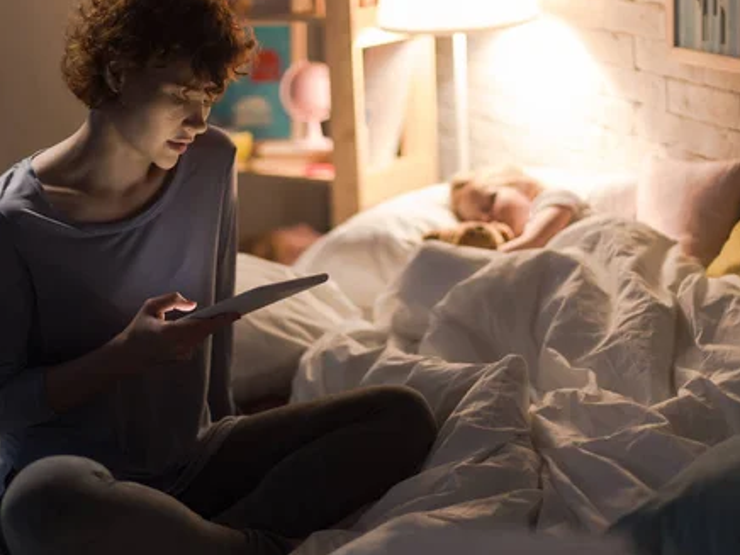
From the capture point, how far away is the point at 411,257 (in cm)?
247

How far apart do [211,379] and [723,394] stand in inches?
29.2

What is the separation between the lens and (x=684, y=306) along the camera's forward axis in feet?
7.21

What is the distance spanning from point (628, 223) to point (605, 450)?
0.75m

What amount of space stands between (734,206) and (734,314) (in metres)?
0.48

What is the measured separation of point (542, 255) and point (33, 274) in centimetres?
97

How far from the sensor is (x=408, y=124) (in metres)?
3.47

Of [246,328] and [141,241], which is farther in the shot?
[246,328]

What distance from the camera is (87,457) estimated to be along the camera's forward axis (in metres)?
1.66

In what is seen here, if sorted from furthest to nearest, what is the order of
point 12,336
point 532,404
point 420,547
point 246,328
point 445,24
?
point 445,24 → point 246,328 → point 532,404 → point 12,336 → point 420,547

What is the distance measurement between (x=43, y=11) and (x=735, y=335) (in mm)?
2587

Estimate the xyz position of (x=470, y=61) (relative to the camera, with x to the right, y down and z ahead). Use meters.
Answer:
(0.26, -0.56, 3.47)

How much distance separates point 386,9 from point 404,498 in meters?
1.56

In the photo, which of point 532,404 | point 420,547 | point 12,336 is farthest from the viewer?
point 532,404

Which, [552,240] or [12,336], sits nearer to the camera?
[12,336]

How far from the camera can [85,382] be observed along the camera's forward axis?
1.59 m

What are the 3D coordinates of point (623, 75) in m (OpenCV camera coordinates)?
(0.56, -0.45, 2.97)

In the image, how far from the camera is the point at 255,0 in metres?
3.36

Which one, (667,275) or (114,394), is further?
(667,275)

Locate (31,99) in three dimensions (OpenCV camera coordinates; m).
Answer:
(-1.04, -0.55, 4.01)

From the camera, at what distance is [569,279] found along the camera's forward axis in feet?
7.29

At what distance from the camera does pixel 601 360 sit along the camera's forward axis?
2062 millimetres

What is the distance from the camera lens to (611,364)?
205cm
